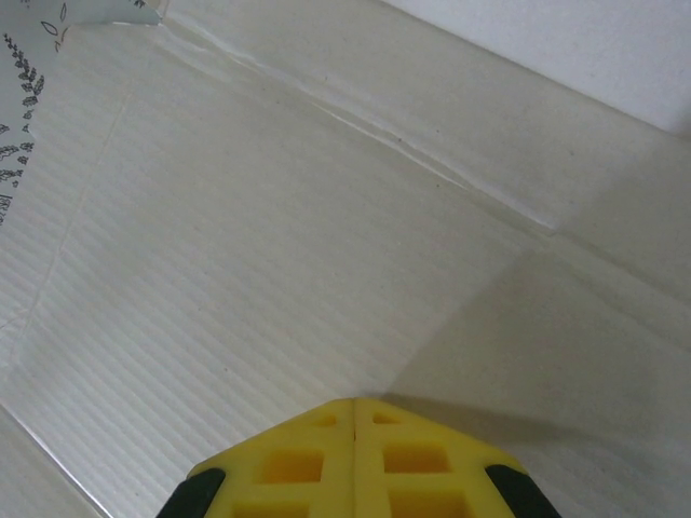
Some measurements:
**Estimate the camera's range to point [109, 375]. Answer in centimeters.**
12.2cm

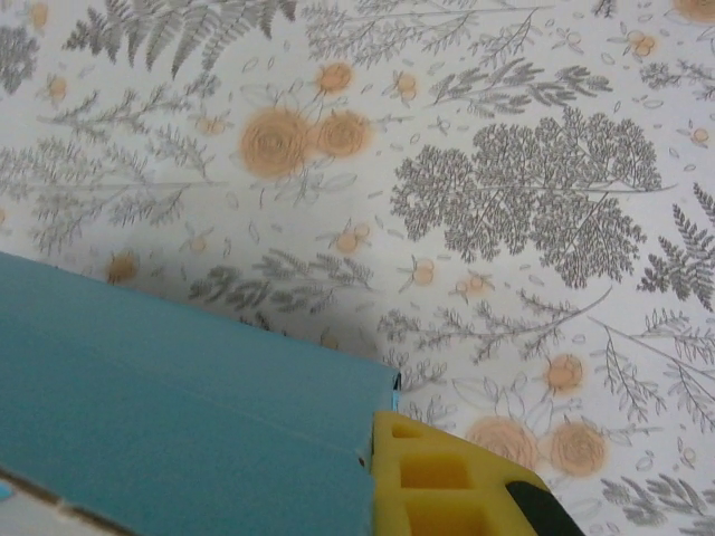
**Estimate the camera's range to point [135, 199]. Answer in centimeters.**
26.8cm

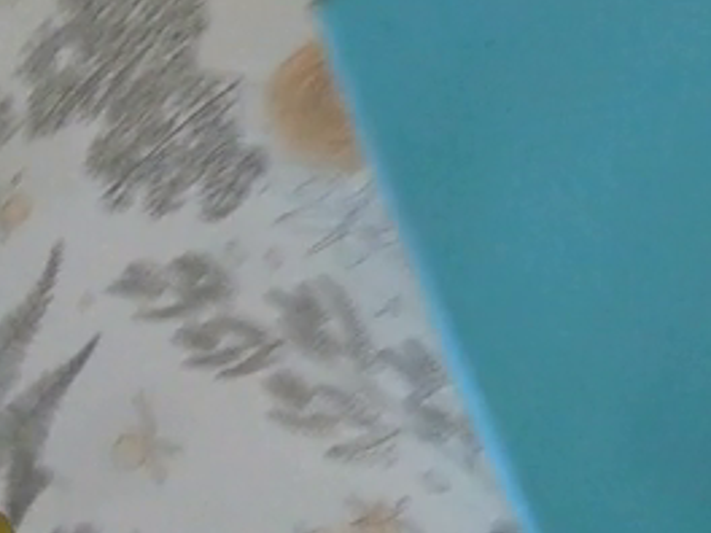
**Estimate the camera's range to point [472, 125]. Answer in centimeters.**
25.1cm

